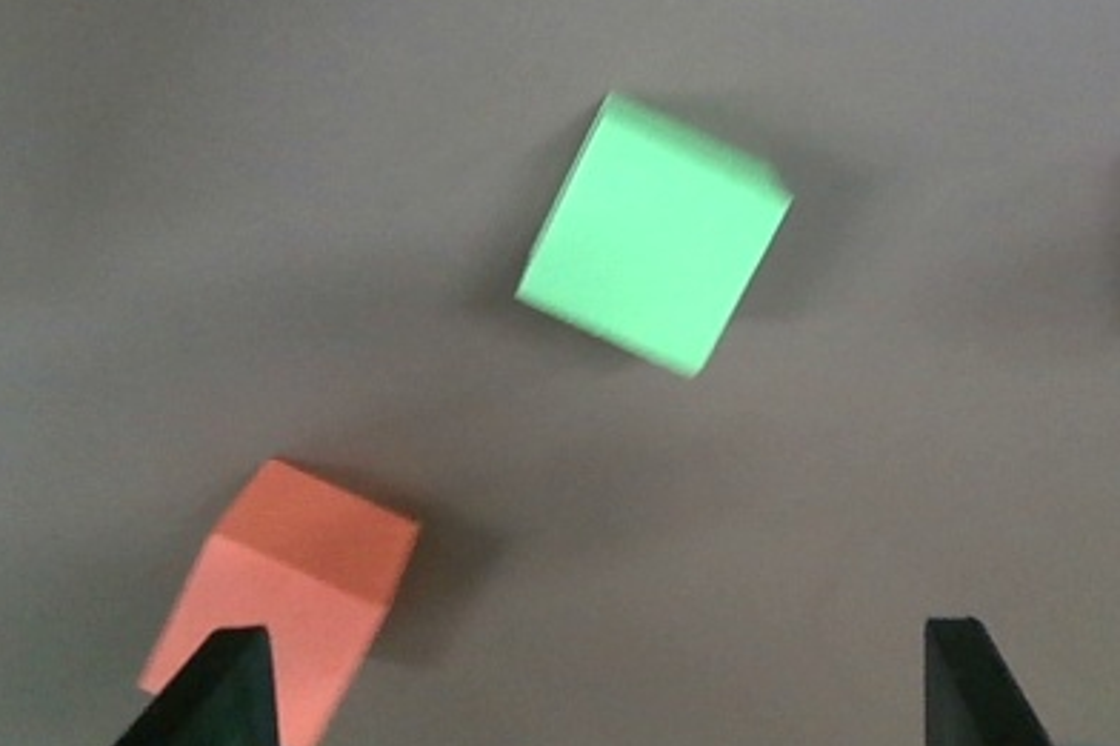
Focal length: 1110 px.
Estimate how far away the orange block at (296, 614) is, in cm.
33.0
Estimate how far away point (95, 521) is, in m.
0.395
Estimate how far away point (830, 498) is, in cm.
40.3
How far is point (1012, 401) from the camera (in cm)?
39.7
